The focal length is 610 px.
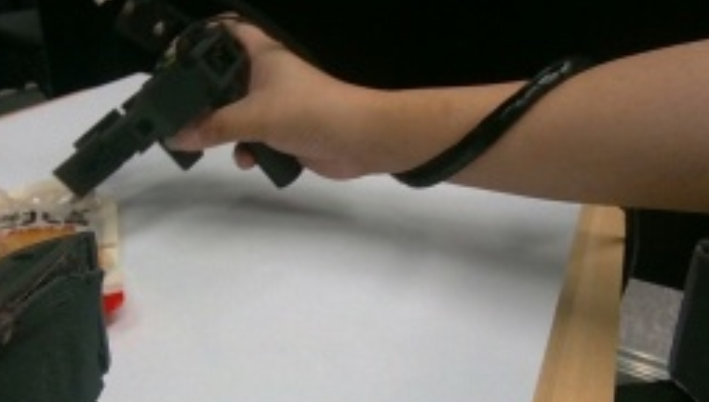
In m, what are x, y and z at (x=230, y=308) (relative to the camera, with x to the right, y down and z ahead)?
(-0.068, 0.059, 0.328)

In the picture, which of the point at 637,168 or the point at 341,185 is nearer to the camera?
the point at 637,168

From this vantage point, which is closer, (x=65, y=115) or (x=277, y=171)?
(x=277, y=171)

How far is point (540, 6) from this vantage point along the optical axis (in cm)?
104.7

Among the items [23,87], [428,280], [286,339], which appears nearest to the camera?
[286,339]

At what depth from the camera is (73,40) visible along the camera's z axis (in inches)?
58.25

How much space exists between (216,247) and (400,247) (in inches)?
4.75

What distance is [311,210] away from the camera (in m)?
0.44

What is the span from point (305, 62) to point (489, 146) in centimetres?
12.9

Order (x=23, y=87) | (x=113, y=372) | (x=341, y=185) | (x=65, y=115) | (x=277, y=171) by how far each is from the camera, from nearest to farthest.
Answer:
1. (x=113, y=372)
2. (x=277, y=171)
3. (x=341, y=185)
4. (x=65, y=115)
5. (x=23, y=87)

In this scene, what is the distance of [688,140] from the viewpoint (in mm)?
300

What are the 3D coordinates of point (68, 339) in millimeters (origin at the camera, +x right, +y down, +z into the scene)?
(-39, 19, 80)

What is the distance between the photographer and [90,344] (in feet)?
0.28

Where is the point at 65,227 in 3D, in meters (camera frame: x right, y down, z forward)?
(-0.174, 0.016, 0.357)

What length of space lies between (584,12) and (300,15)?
0.57 meters

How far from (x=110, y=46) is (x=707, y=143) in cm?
149.1

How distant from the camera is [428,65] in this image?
1181mm

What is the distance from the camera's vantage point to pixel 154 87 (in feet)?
1.15

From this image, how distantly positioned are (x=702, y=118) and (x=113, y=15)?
147.1cm

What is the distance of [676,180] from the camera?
0.31 metres

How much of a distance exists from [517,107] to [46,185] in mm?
313

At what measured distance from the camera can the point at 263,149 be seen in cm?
40.1

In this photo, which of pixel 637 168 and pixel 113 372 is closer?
pixel 113 372
